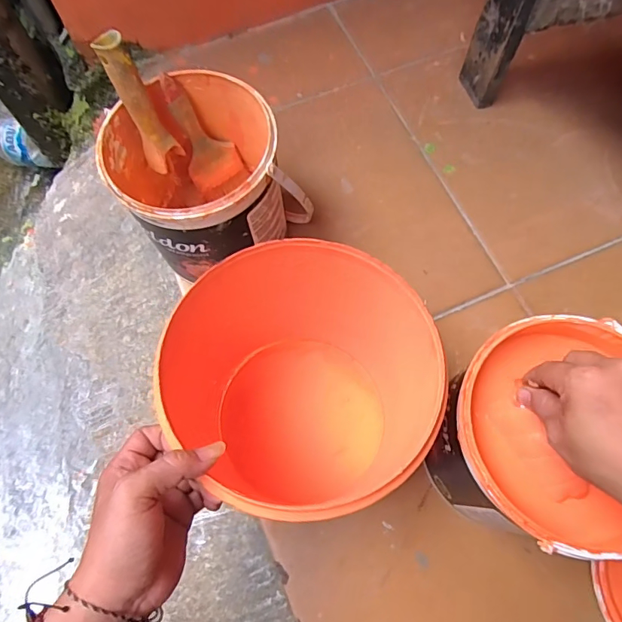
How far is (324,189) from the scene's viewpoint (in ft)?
2.115

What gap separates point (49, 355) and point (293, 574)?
1.584 ft

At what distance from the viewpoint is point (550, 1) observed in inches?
21.47

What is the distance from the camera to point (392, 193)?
25.39 inches

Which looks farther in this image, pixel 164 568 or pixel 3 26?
pixel 3 26

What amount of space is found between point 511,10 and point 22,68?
2.310 feet

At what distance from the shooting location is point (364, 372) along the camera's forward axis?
21.15 inches

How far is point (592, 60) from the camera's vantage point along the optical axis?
0.727m

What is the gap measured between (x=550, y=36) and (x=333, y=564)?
35.63 inches

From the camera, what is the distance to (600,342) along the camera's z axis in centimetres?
38.1

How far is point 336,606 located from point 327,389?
0.221 metres

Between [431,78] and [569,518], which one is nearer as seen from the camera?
[569,518]

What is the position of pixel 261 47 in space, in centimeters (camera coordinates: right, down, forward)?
(-8.4, -44.9, 76.4)

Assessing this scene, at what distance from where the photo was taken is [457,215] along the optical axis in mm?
626

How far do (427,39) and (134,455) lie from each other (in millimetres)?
785

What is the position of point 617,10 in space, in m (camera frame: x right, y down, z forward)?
(0.316, -0.309, 0.463)

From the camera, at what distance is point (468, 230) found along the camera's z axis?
0.618m

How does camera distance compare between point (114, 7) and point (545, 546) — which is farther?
point (114, 7)

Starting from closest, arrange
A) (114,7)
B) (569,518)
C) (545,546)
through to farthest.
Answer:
(545,546) < (569,518) < (114,7)

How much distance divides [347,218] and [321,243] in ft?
0.816

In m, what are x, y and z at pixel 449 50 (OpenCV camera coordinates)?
(0.232, -0.435, 0.752)

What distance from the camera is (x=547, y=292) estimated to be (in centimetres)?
58.1

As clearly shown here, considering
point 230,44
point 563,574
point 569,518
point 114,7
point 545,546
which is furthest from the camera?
point 230,44
